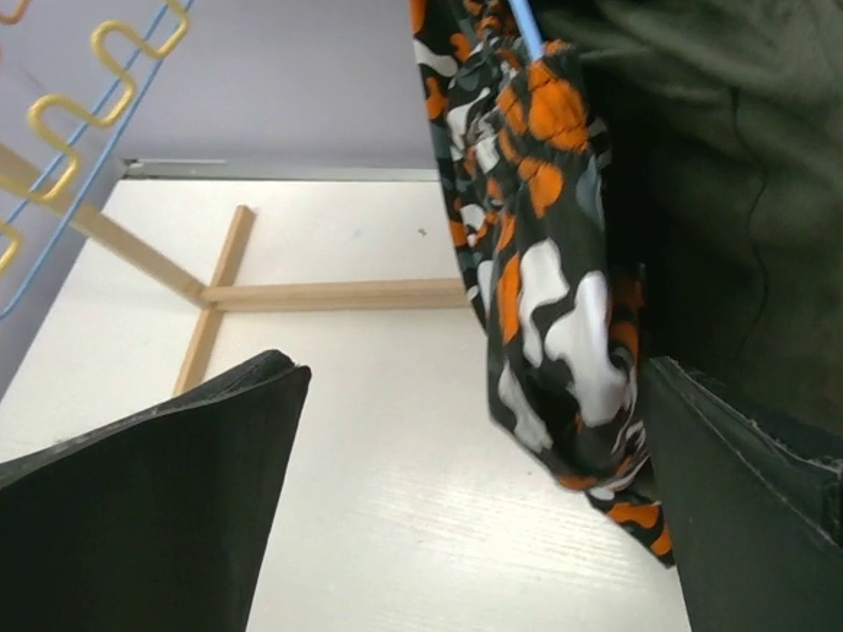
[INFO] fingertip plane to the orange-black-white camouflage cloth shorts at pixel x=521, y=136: 50 mm
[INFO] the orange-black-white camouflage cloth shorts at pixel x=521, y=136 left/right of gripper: right
